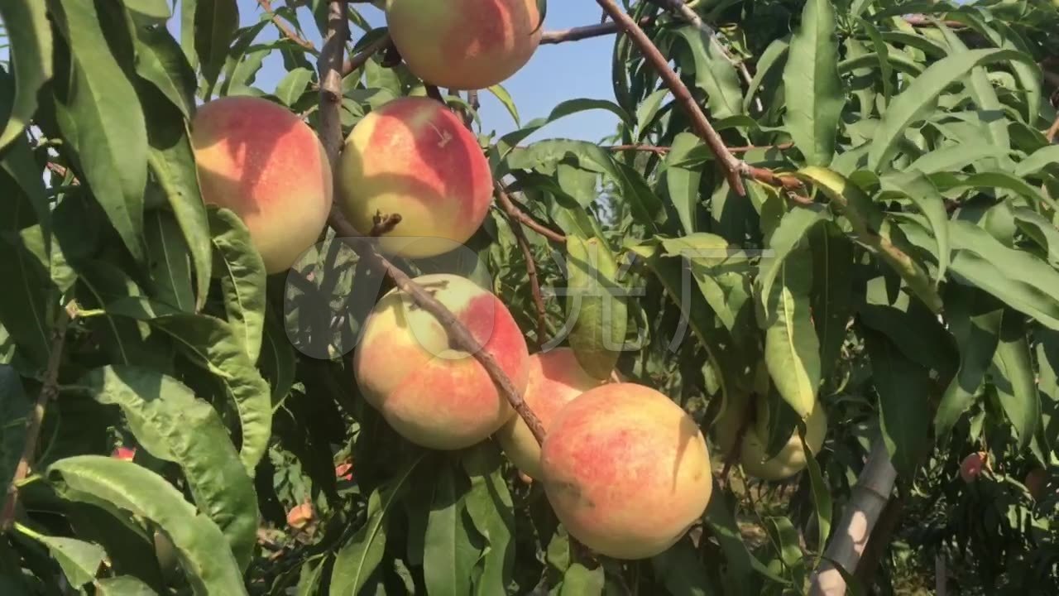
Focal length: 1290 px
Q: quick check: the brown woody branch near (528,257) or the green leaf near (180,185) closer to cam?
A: The closer one is the green leaf.
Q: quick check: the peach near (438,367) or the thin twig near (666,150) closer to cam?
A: The closer one is the peach.
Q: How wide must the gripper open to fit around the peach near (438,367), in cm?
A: I'd say 7.2 cm.
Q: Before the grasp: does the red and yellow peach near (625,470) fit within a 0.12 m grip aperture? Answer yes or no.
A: yes
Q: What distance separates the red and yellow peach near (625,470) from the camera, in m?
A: 0.561 m, roughly.
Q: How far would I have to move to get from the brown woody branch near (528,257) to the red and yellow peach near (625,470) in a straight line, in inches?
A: roughly 4.7 in
